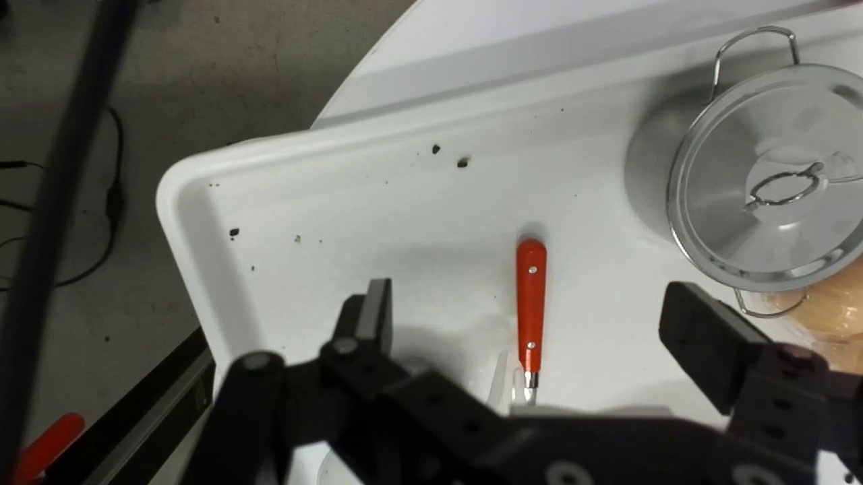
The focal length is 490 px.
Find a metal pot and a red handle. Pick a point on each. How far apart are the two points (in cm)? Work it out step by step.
Metal pot: pixel (744, 162), depth ≈ 22.0 cm
Red handle: pixel (531, 248), depth ≈ 29.5 cm
Offset across the image ≈ 8.8 cm
Depth offset = 29.5 − 22.0 = 7.5 cm
Total distance = √(offset across the image² + depth offset²) = √(8.8² + 7.5²) = 11.6 cm
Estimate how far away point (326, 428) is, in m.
0.113
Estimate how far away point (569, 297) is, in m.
0.317
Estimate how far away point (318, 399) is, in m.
0.110
